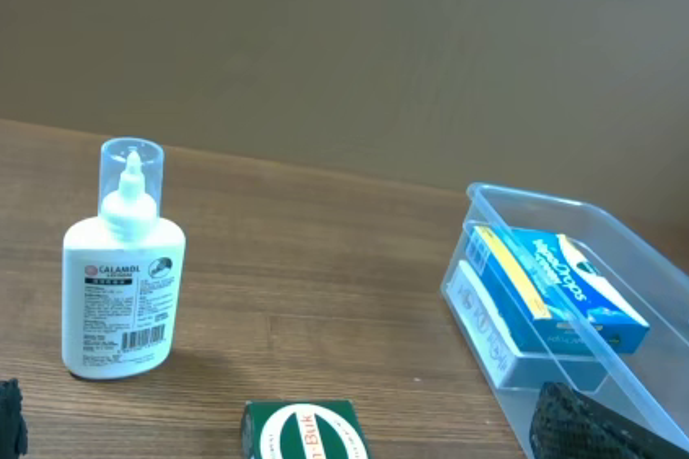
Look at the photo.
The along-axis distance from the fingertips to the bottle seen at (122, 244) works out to 16 centimeters.
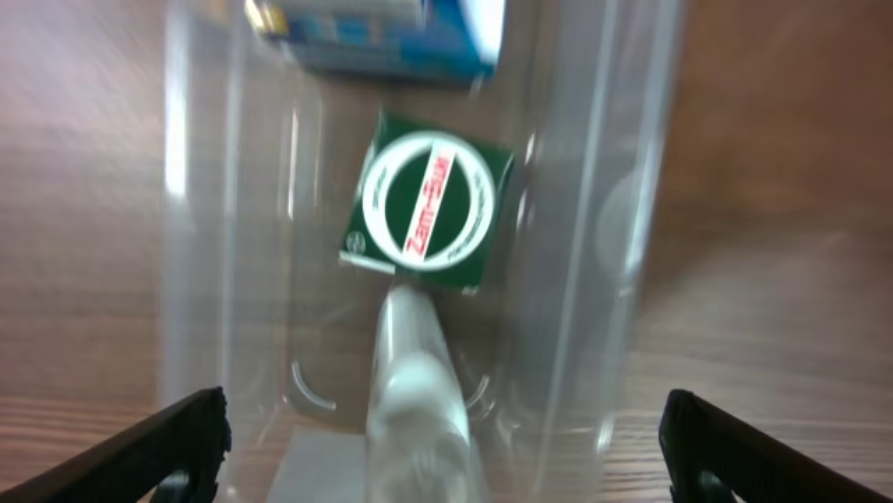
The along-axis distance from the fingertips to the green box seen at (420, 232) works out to 11 centimeters.
